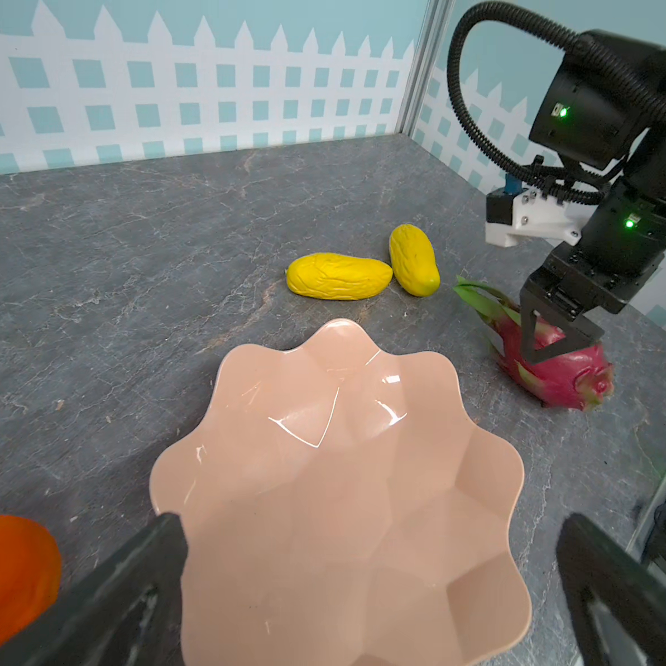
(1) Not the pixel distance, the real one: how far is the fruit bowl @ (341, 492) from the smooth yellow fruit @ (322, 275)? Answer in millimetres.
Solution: 215
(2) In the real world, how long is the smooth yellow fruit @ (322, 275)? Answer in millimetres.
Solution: 121
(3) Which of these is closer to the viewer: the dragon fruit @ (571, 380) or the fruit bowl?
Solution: fruit bowl
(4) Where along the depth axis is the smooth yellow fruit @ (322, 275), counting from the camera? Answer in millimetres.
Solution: 419
